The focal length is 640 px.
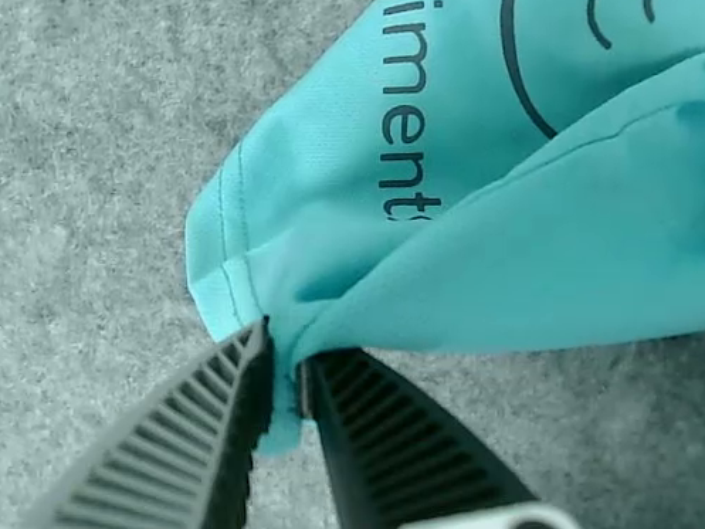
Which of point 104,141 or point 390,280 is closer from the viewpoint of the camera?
point 390,280

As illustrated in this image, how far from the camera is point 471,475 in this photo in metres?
0.089

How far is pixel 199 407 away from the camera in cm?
10.2

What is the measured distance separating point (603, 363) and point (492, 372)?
0.104ft

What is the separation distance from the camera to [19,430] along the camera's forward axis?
21.0 centimetres

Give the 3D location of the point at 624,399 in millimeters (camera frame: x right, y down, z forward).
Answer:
(79, 39, 193)

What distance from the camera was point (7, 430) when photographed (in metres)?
0.210

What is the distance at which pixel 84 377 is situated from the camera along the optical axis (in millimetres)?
206

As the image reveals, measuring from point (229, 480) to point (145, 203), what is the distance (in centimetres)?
12.7

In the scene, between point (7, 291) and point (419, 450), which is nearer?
point (419, 450)

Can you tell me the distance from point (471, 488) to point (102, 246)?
15.3 cm

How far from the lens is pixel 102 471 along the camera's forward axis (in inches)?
3.44

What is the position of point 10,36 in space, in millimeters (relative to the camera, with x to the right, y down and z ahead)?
(-109, -73, 198)

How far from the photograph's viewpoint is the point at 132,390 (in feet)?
0.674

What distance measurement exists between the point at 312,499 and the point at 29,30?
17.3 cm

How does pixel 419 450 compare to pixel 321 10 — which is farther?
pixel 321 10

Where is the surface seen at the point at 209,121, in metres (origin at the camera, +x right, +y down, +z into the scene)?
(-0.045, -0.045, 0.196)

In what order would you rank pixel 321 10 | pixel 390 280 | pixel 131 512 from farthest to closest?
pixel 321 10
pixel 390 280
pixel 131 512

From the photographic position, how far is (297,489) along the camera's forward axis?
203 millimetres

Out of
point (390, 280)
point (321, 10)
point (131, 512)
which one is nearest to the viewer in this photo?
point (131, 512)

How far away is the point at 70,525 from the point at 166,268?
0.128 meters

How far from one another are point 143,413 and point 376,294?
0.156 feet

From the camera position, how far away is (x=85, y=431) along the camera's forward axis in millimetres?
208
